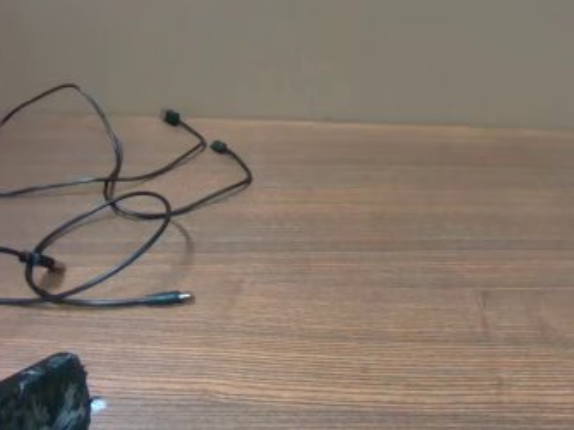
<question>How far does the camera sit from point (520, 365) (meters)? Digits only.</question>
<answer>0.314</answer>
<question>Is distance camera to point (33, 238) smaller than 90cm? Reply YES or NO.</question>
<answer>YES</answer>
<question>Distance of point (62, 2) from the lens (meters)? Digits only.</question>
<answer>0.596</answer>
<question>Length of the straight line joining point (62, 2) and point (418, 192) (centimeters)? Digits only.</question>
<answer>41.5</answer>
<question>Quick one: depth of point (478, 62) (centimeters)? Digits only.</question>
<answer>56.5</answer>
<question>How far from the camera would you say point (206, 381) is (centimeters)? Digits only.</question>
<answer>32.2</answer>
